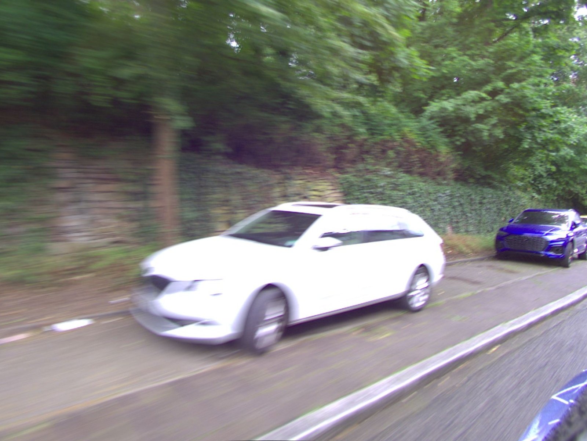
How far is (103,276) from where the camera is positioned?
16.6 ft

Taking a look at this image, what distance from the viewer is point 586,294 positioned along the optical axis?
7.35 m

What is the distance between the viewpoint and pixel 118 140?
19.8 ft

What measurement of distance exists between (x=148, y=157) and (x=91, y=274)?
216 centimetres

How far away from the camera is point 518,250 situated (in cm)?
1122

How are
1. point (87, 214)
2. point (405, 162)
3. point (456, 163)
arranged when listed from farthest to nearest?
1. point (456, 163)
2. point (405, 162)
3. point (87, 214)

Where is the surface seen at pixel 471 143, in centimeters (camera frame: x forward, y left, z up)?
(1417, -669, 279)

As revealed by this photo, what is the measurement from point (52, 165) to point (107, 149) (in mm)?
839

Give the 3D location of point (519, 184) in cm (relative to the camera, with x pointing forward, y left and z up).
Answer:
(1919, -1140, 177)

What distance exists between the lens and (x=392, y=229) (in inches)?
199

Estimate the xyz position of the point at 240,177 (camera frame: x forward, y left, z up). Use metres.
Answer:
(7.50, 1.11, 0.86)

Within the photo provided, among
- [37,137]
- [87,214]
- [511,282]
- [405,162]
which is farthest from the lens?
[405,162]

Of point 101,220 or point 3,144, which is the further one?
point 101,220

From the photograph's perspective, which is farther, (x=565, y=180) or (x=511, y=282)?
(x=565, y=180)

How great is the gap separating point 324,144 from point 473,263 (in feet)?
17.7

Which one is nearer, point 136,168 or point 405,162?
point 136,168

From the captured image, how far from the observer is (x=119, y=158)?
593 cm

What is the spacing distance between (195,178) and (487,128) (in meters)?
9.92

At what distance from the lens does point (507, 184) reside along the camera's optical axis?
702 inches

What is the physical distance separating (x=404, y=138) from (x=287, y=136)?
13.2 feet

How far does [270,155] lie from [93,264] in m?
5.25

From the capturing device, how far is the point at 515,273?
8.98 meters

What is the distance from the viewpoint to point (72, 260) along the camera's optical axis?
5224mm
